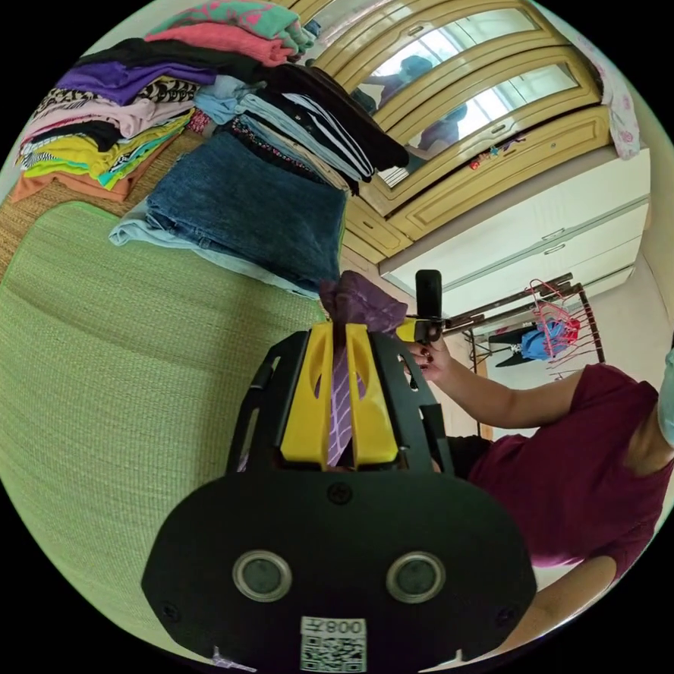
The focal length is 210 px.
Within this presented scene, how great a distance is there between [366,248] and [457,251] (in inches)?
36.69

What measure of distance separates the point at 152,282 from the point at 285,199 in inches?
17.74

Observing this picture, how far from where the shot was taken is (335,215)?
69.7 cm

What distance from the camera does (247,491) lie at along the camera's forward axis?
4.7 cm

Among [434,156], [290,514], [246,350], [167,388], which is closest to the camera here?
[290,514]

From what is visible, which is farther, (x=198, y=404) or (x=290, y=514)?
(x=198, y=404)

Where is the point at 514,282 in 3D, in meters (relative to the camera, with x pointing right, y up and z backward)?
(2.371, 0.712, -2.209)

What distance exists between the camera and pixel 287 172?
0.590 metres

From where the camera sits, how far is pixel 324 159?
67.3cm

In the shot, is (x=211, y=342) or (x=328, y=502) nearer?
(x=328, y=502)

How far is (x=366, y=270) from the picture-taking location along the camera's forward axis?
222.0 centimetres

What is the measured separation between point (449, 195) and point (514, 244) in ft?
3.280

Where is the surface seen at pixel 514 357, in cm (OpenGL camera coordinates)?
(354.8, -43.3, -338.8)

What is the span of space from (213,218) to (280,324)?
1.090 feet

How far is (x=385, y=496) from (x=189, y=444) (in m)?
0.518

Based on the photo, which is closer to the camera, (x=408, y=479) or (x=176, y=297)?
(x=408, y=479)

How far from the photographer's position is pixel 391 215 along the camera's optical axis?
1612 mm

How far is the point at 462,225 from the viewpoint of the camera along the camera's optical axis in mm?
1593

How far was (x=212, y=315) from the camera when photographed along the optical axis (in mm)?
481

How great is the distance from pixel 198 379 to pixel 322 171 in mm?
849

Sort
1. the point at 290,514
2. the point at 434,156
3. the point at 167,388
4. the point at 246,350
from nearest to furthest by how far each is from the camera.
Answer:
the point at 290,514 → the point at 167,388 → the point at 246,350 → the point at 434,156

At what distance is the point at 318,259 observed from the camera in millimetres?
590

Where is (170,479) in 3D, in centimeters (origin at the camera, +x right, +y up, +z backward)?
(-37.1, -31.8, -32.5)
